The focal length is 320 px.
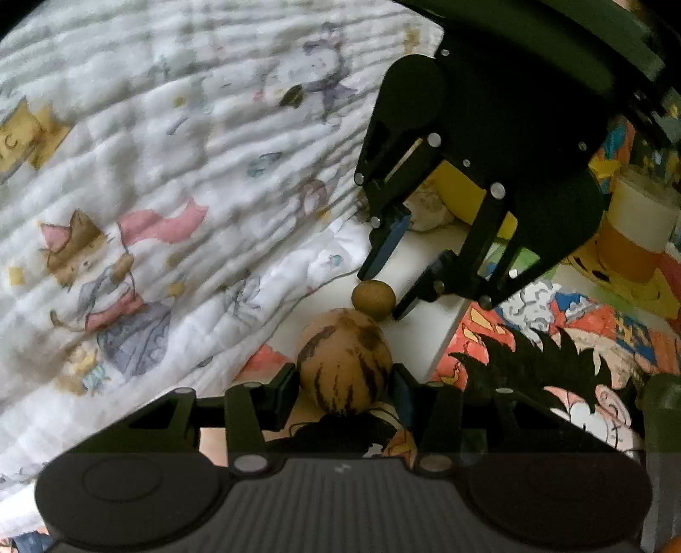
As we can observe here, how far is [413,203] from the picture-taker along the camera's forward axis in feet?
0.979

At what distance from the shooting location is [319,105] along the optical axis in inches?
6.39

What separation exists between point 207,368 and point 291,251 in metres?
0.092

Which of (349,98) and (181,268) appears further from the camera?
(349,98)

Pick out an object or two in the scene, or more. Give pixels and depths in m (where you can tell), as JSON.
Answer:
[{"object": "tan striped melon-like fruit", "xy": [344, 361], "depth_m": 0.134}, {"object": "white-and-orange container", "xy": [638, 229]}]

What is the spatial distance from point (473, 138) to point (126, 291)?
0.532ft

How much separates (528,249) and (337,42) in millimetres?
163

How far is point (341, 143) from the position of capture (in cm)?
19.5

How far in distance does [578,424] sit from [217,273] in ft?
0.696

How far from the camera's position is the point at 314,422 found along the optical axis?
0.150 meters

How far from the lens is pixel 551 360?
0.545 ft

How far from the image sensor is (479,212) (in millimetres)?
135

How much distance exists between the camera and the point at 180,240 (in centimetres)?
12.1

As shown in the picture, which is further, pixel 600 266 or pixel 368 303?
pixel 600 266

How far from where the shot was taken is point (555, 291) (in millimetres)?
205

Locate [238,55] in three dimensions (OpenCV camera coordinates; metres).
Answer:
(-0.048, -0.109, 0.106)

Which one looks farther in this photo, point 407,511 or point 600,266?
point 600,266

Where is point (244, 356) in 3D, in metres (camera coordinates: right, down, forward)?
(-0.057, 0.035, 0.173)
